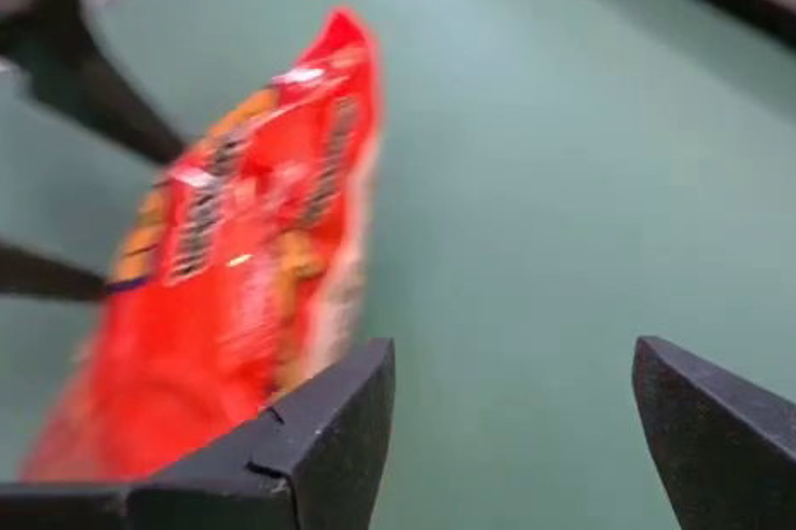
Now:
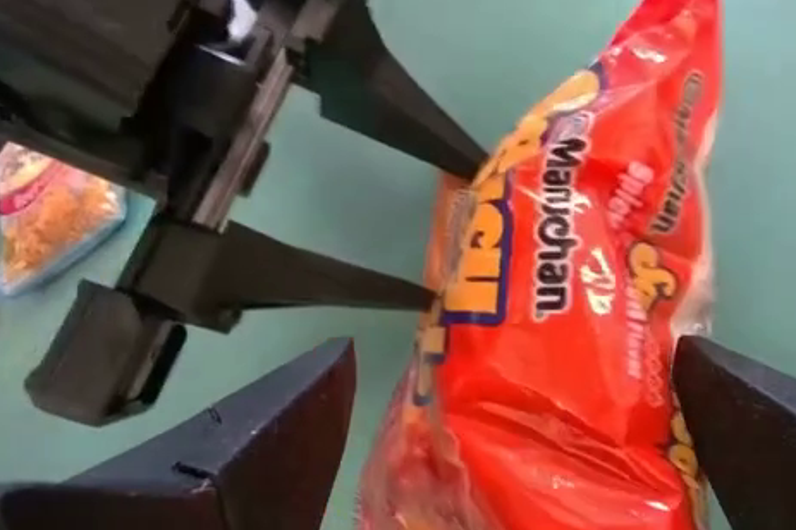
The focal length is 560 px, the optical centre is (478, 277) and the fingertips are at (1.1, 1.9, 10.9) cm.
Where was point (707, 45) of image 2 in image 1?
[364, 79]
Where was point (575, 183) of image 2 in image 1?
[229, 175]
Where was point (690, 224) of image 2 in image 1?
[336, 219]
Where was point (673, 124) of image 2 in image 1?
[323, 138]
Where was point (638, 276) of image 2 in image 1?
[285, 257]
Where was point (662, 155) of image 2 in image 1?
[311, 161]
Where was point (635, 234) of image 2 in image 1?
[281, 222]
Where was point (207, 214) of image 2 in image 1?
out of view
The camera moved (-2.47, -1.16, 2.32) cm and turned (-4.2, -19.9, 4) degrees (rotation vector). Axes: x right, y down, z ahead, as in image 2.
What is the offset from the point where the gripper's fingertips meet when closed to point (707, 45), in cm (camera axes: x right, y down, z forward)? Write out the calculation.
In image 1: (364, 79)
Lens distortion: small
Without the rotation = (364, 79) rotated by (4.2, 19.9, -4) degrees = (545, 36)
Disparity in x = 545 - 707 = -162 px
Pixels from centre = 545 - 478 = 67 px
Depth = (focal length * move right - pixels from centre * move ahead) / disparity = (560 * (-2.47) - 67 * 2.32) / (-162) = (-1383.2 - 155.44) / (-162) = -1538.64 / (-162) = 9.5 cm
Right of the camera = (x - centre x) * depth / focal length = (707 - 478) * 9.5 / 560 = 3.9 cm
Down from the camera = (y - centre y) * depth / focal length = (45 - 277) * 9.5 / 560 = -3.9 cm
Offset = (right, down, depth) - fingertips = (3.9, -3.9, 9.5) - (1.1, 1.9, 10.9) = (2.8, -5.8, -1.4) cm
Between the fingers? no
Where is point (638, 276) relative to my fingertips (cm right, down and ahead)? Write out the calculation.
In image 1: (285, 257)
Lens distortion: small
Without the rotation = (285, 257) rotated by (4.2, 19.9, -4) degrees = (484, 224)
Disparity in x = 484 - 638 = -154 px
Pixels from centre = 484 - 478 = 6 px
Depth = (focal length * move right - pixels from centre * move ahead) / disparity = (560 * (-2.47) - 6 * 2.32) / (-154) = (-1383.2 - 13.92) / (-154) = -1397.12 / (-154) = 9.1 cm
Right of the camera = (x - centre x) * depth / focal length = (638 - 478) * 9.1 / 560 = 2.6 cm
Down from the camera = (y - centre y) * depth / focal length = (276 - 277) * 9.1 / 560 = 0.0 cm
Offset = (right, down, depth) - fingertips = (2.6, 0.0, 9.1) - (1.1, 1.9, 10.9) = (1.5, -1.9, -1.8) cm
Between the fingers? no
